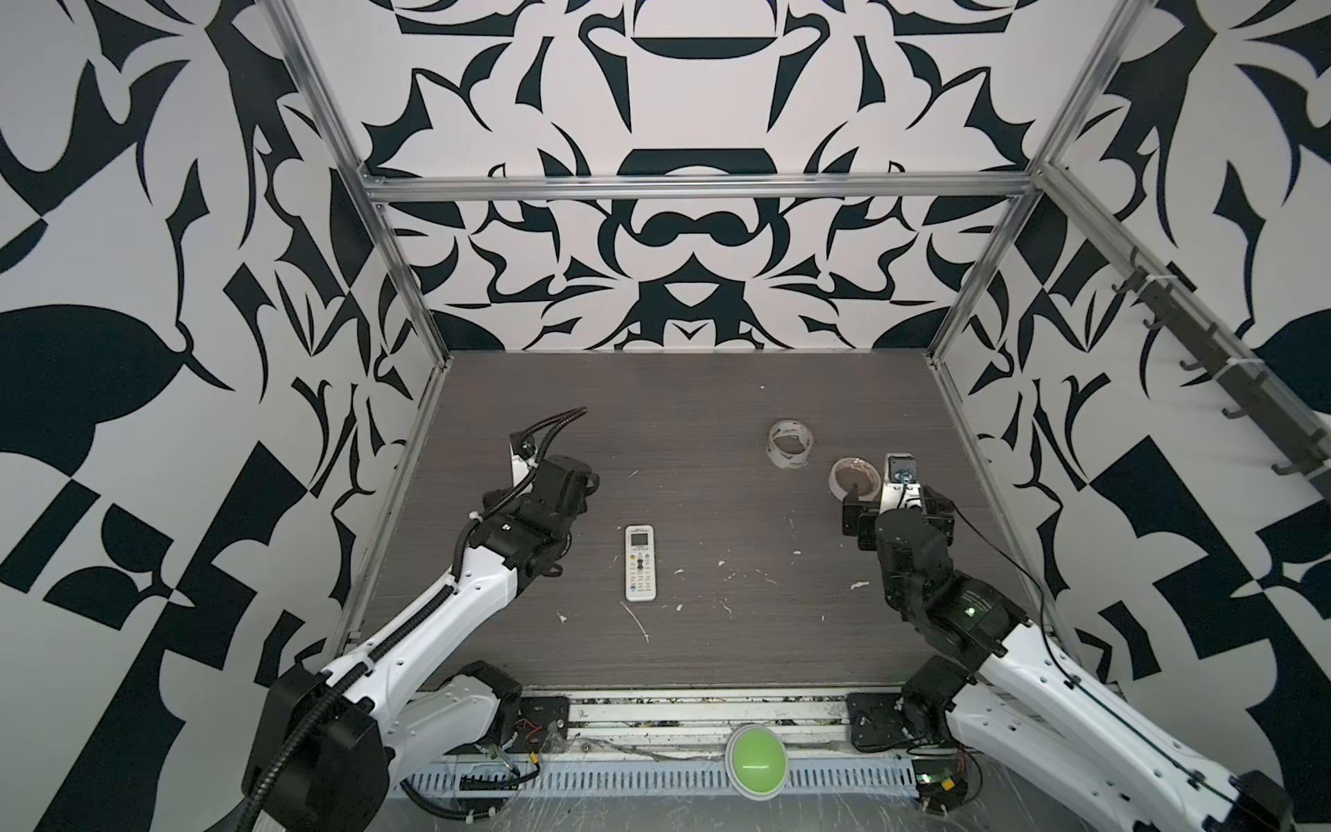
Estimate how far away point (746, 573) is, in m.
0.902
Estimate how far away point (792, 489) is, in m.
1.011
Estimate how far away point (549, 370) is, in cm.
122.6
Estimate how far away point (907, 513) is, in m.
0.591
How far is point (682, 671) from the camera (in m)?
0.805
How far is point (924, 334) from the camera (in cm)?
125.0
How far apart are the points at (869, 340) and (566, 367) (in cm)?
72.8
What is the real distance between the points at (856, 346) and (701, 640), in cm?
79.3
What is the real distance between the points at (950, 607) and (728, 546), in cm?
42.6
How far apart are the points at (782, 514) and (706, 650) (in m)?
0.280
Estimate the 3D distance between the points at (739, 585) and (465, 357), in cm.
81.5
